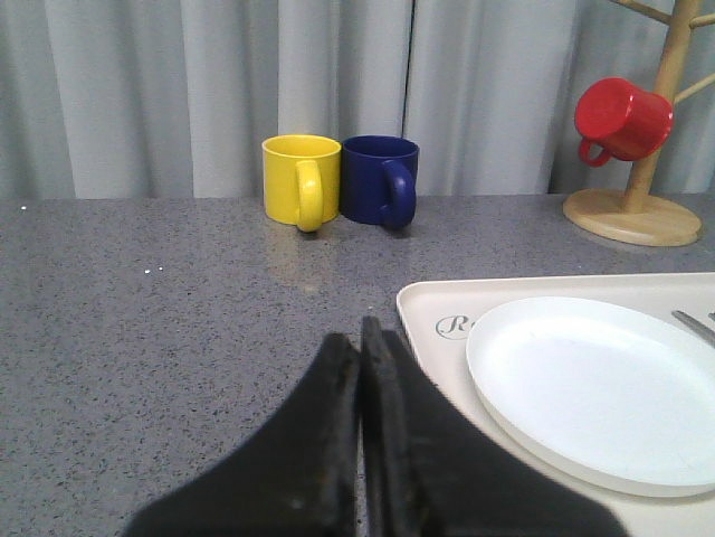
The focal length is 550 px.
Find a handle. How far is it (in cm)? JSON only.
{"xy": [308, 218], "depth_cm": 57.4}
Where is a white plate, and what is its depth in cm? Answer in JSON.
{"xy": [599, 386], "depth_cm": 38.8}
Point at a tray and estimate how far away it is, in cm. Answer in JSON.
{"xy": [438, 310], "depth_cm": 47.0}
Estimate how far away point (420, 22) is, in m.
0.614
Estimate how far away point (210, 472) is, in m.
0.067
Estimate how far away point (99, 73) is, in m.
0.606
